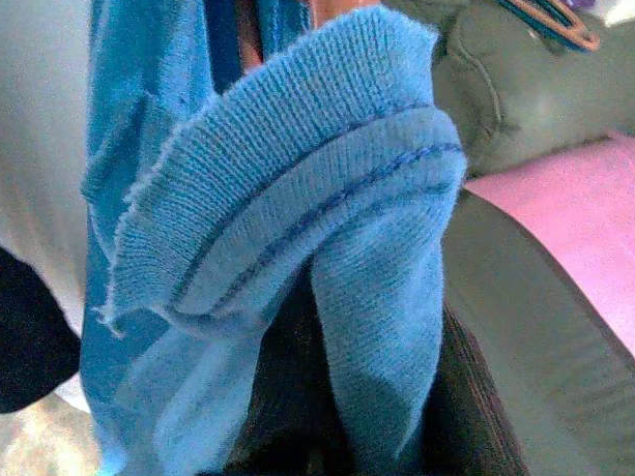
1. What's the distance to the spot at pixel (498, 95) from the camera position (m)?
0.555m
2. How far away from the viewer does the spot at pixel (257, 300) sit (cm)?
7.0cm
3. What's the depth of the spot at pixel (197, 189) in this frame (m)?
0.062m
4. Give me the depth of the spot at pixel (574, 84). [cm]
54.9cm
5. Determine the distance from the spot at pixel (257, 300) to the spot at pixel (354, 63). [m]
0.040m
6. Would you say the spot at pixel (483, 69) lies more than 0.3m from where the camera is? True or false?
True
